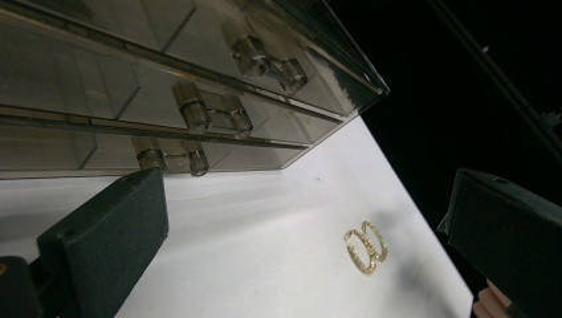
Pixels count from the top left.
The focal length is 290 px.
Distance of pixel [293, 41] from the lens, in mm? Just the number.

108

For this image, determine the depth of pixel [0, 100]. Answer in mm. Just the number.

77

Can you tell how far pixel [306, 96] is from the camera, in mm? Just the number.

150

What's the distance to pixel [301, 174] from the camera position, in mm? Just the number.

273

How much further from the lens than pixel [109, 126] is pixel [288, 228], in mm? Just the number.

110

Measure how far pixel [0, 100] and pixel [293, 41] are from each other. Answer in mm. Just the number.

90

